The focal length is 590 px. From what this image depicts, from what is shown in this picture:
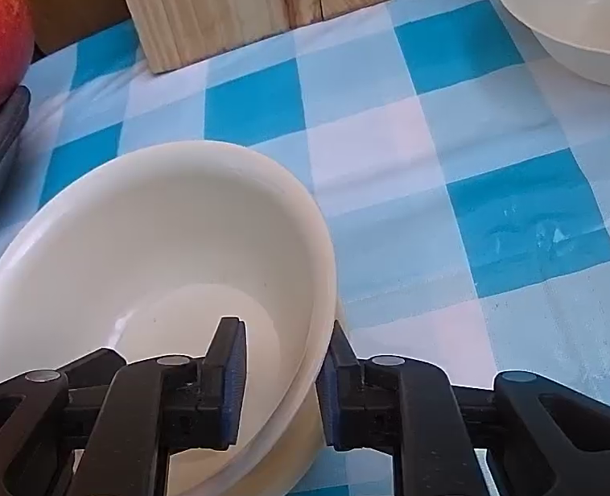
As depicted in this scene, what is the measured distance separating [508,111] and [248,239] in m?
0.144

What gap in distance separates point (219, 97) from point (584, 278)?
212 mm

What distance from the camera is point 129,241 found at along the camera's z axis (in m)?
0.179

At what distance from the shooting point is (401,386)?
0.092 metres

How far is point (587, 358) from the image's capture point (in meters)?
0.184

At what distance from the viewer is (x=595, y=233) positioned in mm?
206

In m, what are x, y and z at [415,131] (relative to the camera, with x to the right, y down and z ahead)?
(0.049, -0.051, 0.261)

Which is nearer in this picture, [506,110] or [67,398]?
[67,398]

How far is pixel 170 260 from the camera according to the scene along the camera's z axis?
182 millimetres

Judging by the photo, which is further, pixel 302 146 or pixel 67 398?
pixel 302 146

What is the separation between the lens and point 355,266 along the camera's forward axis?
0.774 ft

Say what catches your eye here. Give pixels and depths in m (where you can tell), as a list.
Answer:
- cream plate (282, 465)
- large cream bowl (162, 231): 0.178 m

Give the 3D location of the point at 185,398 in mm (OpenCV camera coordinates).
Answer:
(-20, 25, 96)

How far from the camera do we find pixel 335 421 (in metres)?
0.098

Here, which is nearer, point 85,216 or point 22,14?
point 85,216

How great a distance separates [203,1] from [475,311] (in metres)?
0.224

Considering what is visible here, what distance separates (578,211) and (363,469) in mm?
123

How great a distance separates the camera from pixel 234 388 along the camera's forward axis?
0.345 feet
